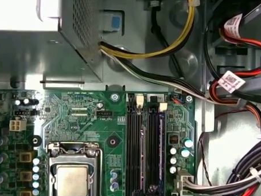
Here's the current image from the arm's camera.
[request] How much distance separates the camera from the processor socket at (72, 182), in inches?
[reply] Approx. 8.3 in.
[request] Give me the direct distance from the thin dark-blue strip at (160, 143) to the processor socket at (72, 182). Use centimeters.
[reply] Approx. 9.1 cm.
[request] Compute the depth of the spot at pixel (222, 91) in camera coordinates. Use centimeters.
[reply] Approx. 19.2 cm.
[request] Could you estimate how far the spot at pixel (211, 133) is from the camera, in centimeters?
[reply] Approx. 23.9 cm.
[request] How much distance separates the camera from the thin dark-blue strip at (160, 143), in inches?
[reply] Approx. 8.1 in.
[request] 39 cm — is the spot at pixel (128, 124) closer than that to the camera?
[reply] Yes.
